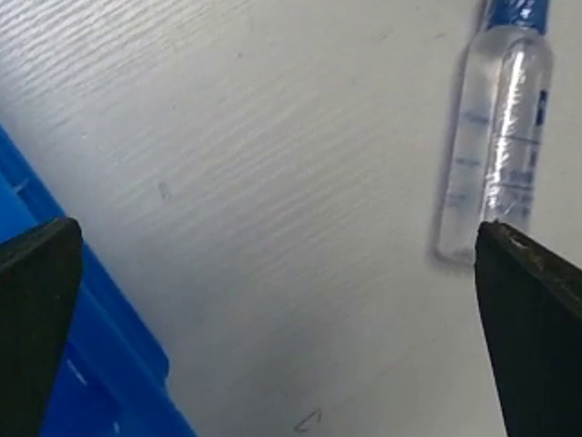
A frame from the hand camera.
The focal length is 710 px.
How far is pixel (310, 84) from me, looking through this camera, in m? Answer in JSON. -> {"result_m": 0.270}
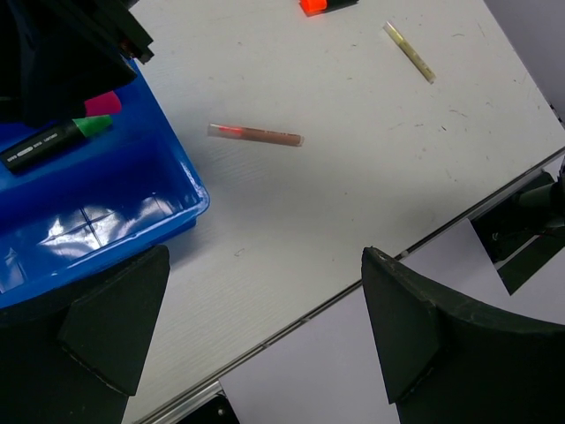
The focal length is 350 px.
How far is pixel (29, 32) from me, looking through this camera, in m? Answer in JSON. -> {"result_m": 0.167}
